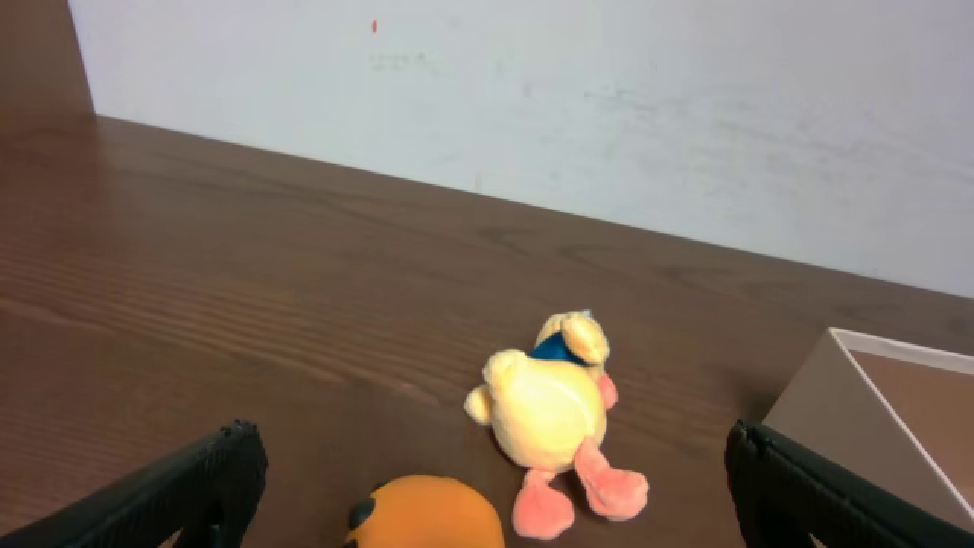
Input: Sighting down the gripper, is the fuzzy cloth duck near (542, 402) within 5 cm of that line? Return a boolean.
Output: False
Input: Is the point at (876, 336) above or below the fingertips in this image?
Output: Above.
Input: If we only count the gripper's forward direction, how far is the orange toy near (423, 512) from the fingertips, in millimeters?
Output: 61 mm.
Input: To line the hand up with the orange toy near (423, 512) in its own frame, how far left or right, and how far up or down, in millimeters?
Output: 26 mm left; 96 mm down.
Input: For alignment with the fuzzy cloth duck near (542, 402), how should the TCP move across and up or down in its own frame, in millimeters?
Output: 27 mm right; 103 mm down.
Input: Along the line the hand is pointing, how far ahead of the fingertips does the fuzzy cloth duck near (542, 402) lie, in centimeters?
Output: 13 cm.
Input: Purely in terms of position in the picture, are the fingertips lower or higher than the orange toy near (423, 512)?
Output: Higher.
